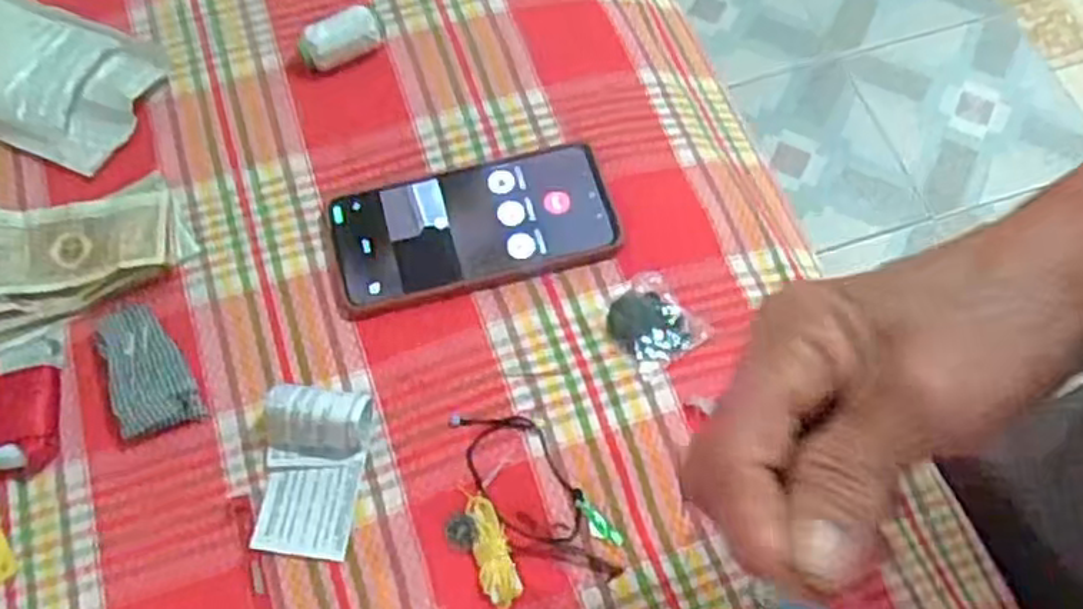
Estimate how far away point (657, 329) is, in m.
0.507
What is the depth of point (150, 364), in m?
0.488
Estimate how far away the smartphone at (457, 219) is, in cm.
53.0
